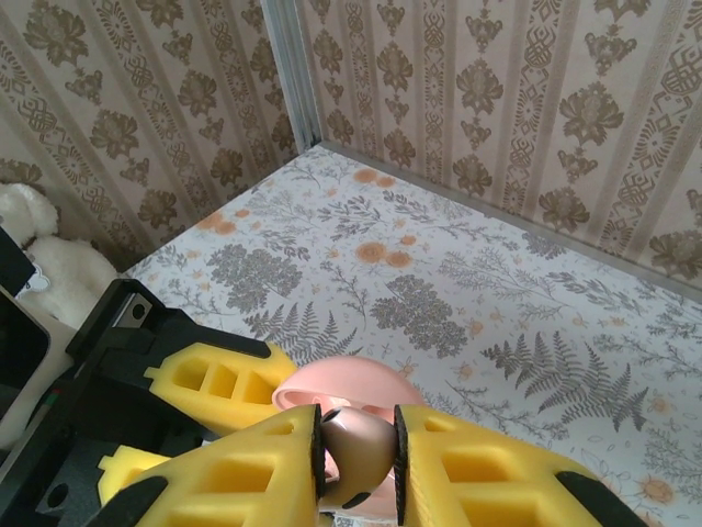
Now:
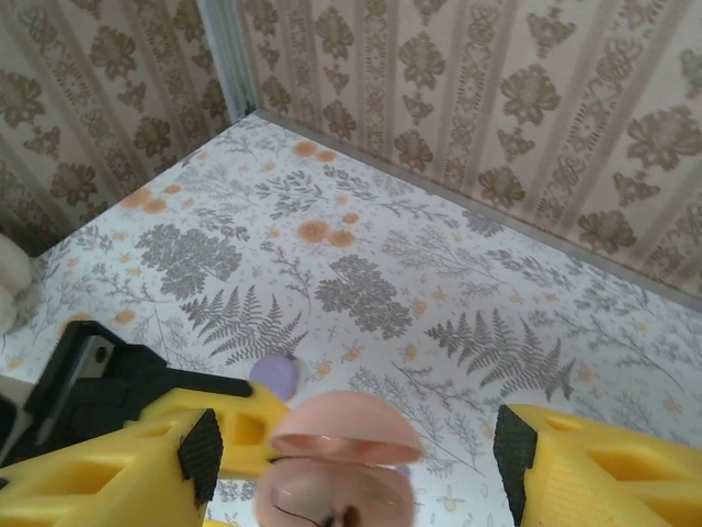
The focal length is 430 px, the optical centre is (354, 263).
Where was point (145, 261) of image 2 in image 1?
[214, 277]
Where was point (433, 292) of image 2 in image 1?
[490, 313]
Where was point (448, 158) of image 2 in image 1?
[507, 181]
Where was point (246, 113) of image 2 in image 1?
[312, 145]
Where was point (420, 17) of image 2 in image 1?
[477, 45]
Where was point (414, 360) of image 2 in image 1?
[468, 380]
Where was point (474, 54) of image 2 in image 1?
[531, 77]
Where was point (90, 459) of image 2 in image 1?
on the gripper
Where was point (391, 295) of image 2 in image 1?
[446, 315]
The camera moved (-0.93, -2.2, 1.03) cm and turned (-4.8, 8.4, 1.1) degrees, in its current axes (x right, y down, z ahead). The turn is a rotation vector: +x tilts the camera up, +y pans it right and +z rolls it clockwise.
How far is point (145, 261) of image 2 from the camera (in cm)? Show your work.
In image 1: (214, 277)
Lens distortion: small
Corrected for the turn = (214, 277) rotated by (4.8, -8.4, -1.1) degrees = (140, 244)
Shift in y = 244 - 261 = -17 px
Pixels from centre = 244 - 263 = -19 px
Depth = (focal length * move down - pixels from centre * move ahead) / shift = (430 * (-2.2) - (-19) * 1.03) / (-17) = (-946 - (-19.57)) / (-17) = -926.43 / (-17) = 54.5 cm
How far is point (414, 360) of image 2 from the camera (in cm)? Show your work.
In image 1: (468, 380)
Lens distortion: small
Corrected for the turn = (468, 380) rotated by (4.8, -8.4, -1.1) degrees = (403, 338)
Shift in y = 338 - 360 = -22 px
Pixels from centre = 338 - 263 = 75 px
Depth = (focal length * move down - pixels from centre * move ahead) / shift = (430 * (-2.2) - 75 * 1.03) / (-22) = (-946 - 77.25) / (-22) = -1023.25 / (-22) = 46.5 cm
